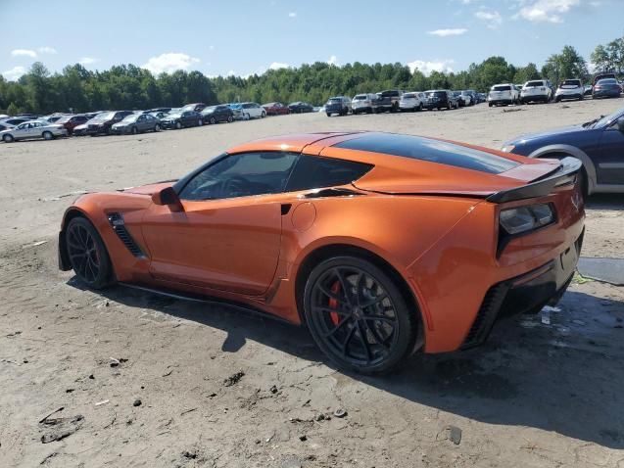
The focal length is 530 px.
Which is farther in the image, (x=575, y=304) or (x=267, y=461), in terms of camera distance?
(x=575, y=304)

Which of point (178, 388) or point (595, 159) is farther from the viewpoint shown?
point (595, 159)

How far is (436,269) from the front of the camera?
2751 mm

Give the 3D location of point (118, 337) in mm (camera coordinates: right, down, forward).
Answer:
(-1463, 780, 3968)

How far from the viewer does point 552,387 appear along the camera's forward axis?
2921mm

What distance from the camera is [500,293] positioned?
270cm

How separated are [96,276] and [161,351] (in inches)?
60.0

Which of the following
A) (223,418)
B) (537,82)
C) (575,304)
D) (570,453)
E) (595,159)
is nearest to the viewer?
(570,453)

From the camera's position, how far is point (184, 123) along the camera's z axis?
4054cm

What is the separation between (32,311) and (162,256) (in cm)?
139

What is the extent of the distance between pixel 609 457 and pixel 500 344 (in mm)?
1097

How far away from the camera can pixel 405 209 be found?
114 inches

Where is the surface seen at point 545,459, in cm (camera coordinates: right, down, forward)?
(106, 102, 238)

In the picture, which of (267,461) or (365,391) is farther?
(365,391)

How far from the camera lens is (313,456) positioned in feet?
8.26

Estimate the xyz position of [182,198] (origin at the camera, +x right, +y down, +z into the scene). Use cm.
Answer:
(-101, -28, 412)

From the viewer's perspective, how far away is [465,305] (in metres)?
2.73

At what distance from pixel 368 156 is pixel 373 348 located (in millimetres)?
1191

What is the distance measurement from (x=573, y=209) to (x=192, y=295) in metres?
2.72

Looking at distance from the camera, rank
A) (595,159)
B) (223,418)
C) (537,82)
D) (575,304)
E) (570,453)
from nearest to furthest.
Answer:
1. (570,453)
2. (223,418)
3. (575,304)
4. (595,159)
5. (537,82)

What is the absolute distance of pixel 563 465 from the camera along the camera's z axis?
2.34m

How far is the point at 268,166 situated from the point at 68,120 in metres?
40.0

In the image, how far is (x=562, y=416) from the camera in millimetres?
2669
